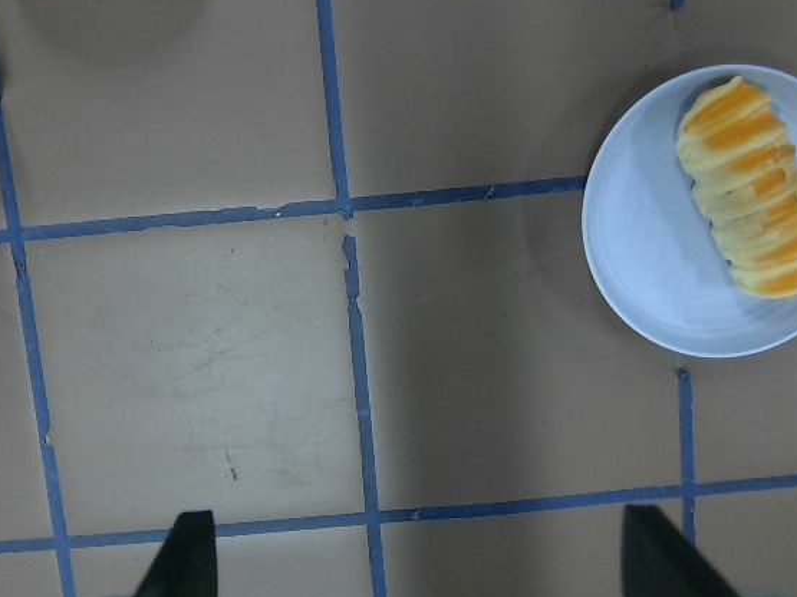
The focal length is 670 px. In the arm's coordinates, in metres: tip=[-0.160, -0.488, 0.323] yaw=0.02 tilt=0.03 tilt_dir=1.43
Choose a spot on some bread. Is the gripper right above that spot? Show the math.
Bread: pixel (748, 187)
Spot straight below the gripper: (380, 325)
Gap right in the image ~ 0.240 m
Gap up in the image ~ 0.092 m
Image right, in the arm's axes = (cos(yaw), sin(yaw)) = (cos(0.02), sin(0.02)) = (1.000, 0.020)
Image up, in the arm's axes = (-sin(yaw), cos(yaw)) = (-0.020, 1.000)
Move = gap right * image right + gap up * image up = 0.240 * (1.000, 0.020) + 0.092 * (-0.020, 1.000) = (0.238, 0.097) m
New position = tip + move = (-0.160, -0.488) + (0.238, 0.097) = (0.078, -0.391) m
Length of the move = sqrt(0.238**2 + 0.097**2) = 0.257 m
Lined up (within 0.02 m)? 0.257 >= 0.02, so no
